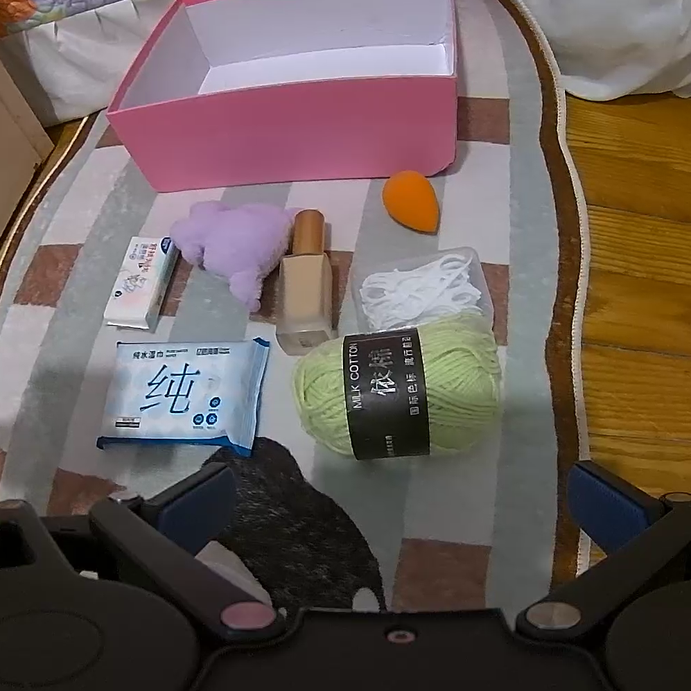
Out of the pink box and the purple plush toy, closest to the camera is the purple plush toy.
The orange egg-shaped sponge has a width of 0.041 m.
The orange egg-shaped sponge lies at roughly 0.371 m from the camera.
